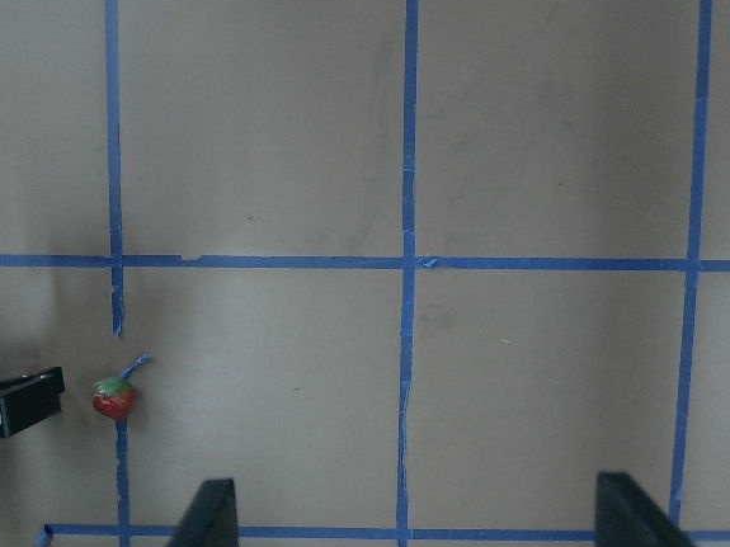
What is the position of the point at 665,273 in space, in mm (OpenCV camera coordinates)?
(252, 0, 492)

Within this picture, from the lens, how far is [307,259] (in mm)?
495

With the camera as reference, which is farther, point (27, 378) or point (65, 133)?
point (65, 133)

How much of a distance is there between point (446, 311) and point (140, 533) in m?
0.329

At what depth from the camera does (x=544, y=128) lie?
1.589 feet

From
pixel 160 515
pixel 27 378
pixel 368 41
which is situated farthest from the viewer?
pixel 160 515

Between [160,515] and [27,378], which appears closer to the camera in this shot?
[27,378]

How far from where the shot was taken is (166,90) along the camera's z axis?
484 mm

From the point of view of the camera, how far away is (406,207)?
49.0 centimetres

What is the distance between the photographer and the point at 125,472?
0.509 metres

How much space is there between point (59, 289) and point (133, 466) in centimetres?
16.4

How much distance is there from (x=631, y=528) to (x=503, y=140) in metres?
0.401

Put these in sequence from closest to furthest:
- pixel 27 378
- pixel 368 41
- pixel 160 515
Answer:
pixel 27 378
pixel 368 41
pixel 160 515

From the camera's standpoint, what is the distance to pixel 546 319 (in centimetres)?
49.7

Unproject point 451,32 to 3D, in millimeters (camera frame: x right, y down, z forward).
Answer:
(70, -196, 479)

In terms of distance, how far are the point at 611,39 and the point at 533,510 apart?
1.316ft

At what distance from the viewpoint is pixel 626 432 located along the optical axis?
1.651 feet

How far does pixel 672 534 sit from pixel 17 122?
1.768 feet

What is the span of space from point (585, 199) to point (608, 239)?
38mm

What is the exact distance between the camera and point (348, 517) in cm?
51.1

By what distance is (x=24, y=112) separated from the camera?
48.6 centimetres

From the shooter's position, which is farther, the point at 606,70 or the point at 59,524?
the point at 59,524

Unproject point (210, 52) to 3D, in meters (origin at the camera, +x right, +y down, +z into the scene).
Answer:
(-0.126, -0.180, 0.481)
